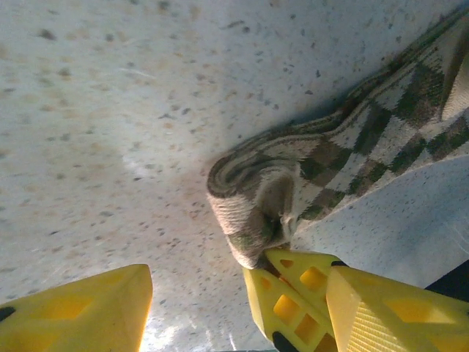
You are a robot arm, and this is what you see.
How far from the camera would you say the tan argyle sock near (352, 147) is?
Roughly 13.1 cm.
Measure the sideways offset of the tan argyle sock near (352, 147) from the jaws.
Right: 5.2 cm.
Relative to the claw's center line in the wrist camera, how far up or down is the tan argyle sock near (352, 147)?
Up: 2.5 cm.
